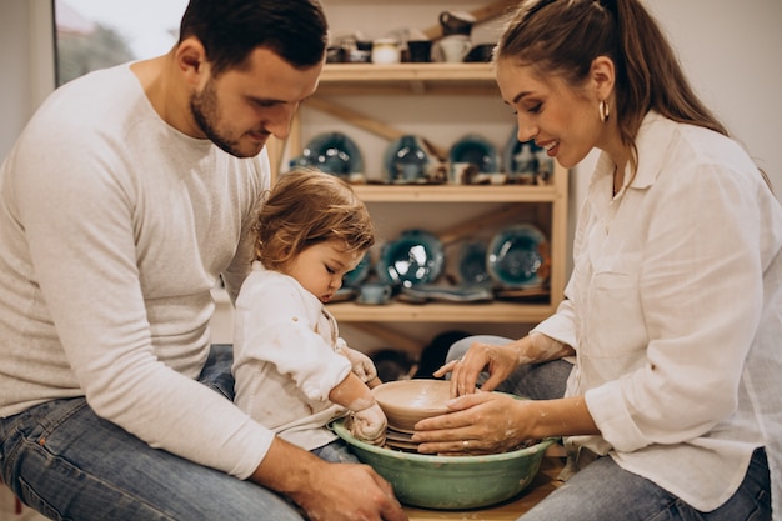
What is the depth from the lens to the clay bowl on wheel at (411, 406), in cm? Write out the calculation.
Opposite edges: (371, 392), (450, 392)
Real span across the view ≈ 16.7 cm
Span in pixels = 450 - 371 = 79 px
Focal length ≈ 800 px
Distance = focal length · real span / span in pixels = 800 · 16.7 / 79 = 169.1 cm
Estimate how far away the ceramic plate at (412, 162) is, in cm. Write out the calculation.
Opposite edges: (383, 165), (435, 165)
Real span across the view ≈ 24.0 cm
Span in pixels = 435 - 383 = 52 px
Distance = focal length · real span / span in pixels = 800 · 24.0 / 52 = 369.2 cm
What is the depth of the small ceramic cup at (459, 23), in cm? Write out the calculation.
Opposite edges: (438, 21), (476, 21)
Real span across the view ≈ 16.2 cm
Span in pixels = 476 - 438 = 38 px
Distance = focal length · real span / span in pixels = 800 · 16.2 / 38 = 341.1 cm
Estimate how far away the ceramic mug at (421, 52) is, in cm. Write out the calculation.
Opposite edges: (407, 51), (431, 51)
Real span across the view ≈ 10.5 cm
Span in pixels = 431 - 407 = 24 px
Distance = focal length · real span / span in pixels = 800 · 10.5 / 24 = 350.0 cm
